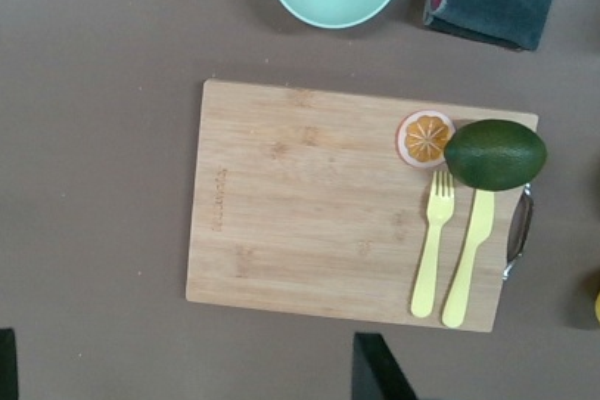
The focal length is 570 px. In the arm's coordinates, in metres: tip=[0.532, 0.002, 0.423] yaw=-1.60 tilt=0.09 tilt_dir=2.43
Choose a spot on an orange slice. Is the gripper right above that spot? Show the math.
Orange slice: at (425, 132)
Going straight down, the gripper lands at: (236, 121)
Offset right in the picture ≈ 0.184 m
Offset up in the picture ≈ -0.010 m
Picture right, in the arm's axes = (cos(yaw), sin(yaw)) = (cos(-1.60), sin(-1.60)) = (-0.029, -1.000)
Picture up, in the arm's axes = (-sin(yaw), cos(yaw)) = (1.000, -0.029)
Move = offset right × picture right + offset up × picture up = 0.184 × (-0.029, -1.000) + (-0.010) × (1.000, -0.029) = (-0.015, -0.184) m
Target = tip + move = (0.532, 0.002) + (-0.015, -0.184) = (0.517, -0.182) m
Distance to move = √((-0.015)² + (-0.184)²) = 0.185 m
Lined up (within 0.02 m)? 0.185 ≥ 0.02, so no
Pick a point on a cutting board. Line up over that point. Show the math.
Cutting board: at (310, 225)
Going straight down, the gripper lands at: (236, 121)
Offset right in the picture ≈ 0.075 m
Offset up in the picture ≈ -0.108 m
Picture right, in the arm's axes = (cos(yaw), sin(yaw)) = (cos(-1.60), sin(-1.60)) = (-0.029, -1.000)
Picture up, in the arm's axes = (-sin(yaw), cos(yaw)) = (1.000, -0.029)
Move = offset right × picture right + offset up × picture up = 0.075 × (-0.029, -1.000) + (-0.108) × (1.000, -0.029) = (-0.110, -0.072) m
Target = tip + move = (0.532, 0.002) + (-0.110, -0.072) = (0.422, -0.070) m
Distance to move = √((-0.110)² + (-0.072)²) = 0.131 m
Lined up already (within 0.02 m)? 0.131 ≥ 0.02, so no
